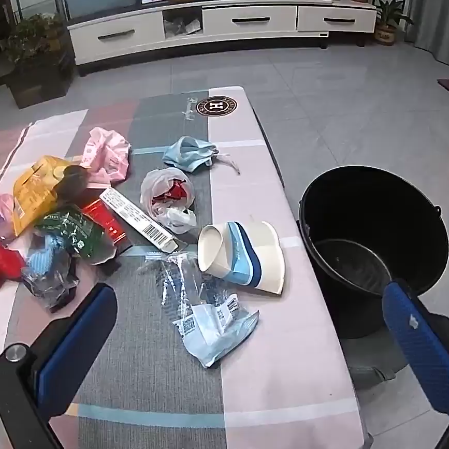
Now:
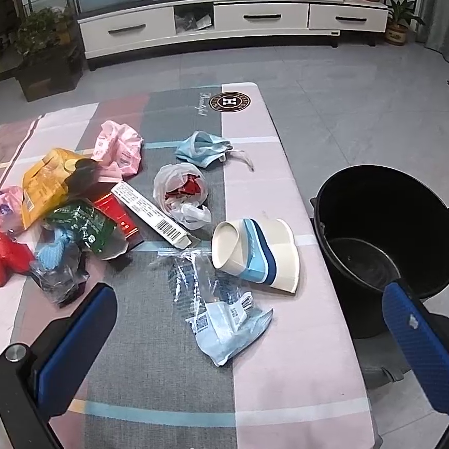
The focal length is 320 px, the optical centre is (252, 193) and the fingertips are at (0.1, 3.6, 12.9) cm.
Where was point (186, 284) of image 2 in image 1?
[173, 287]
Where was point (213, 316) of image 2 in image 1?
[199, 318]
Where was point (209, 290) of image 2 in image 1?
[196, 293]
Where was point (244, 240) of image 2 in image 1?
[228, 243]
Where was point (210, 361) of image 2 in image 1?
[198, 363]
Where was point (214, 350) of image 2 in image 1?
[201, 352]
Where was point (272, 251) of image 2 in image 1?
[257, 253]
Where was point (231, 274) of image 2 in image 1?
[217, 276]
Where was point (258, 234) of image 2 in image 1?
[243, 237]
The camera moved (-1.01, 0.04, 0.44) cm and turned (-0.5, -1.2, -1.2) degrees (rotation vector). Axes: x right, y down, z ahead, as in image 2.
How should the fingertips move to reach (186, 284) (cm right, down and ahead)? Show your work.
Match in image 1: (173, 287)
Lens distortion: small
Corrected for the turn = (173, 287) rotated by (0.5, 1.2, 1.2) degrees = (178, 282)
Shift in x = 178 - 186 = -8 px, too small to triangulate
Depth: about 33.7 cm
Right of the camera: about -7.3 cm
Down from the camera: about 10.0 cm
From the fingertips = (right, down, depth) - fingertips = (-7.3, 10.0, 33.7) - (0.1, 3.6, 12.9) = (-7.4, 6.4, 20.8) cm
Between the fingers? no
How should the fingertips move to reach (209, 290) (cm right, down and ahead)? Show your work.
Match in image 1: (196, 293)
Lens distortion: small
Corrected for the turn = (196, 293) rotated by (0.5, 1.2, 1.2) degrees = (201, 288)
Shift in x = 201 - 209 = -8 px, too small to triangulate
Depth: about 31.4 cm
Right of the camera: about -4.4 cm
Down from the camera: about 9.9 cm
From the fingertips = (right, down, depth) - fingertips = (-4.4, 9.9, 31.4) - (0.1, 3.6, 12.9) = (-4.5, 6.3, 18.5) cm
Between the fingers? no
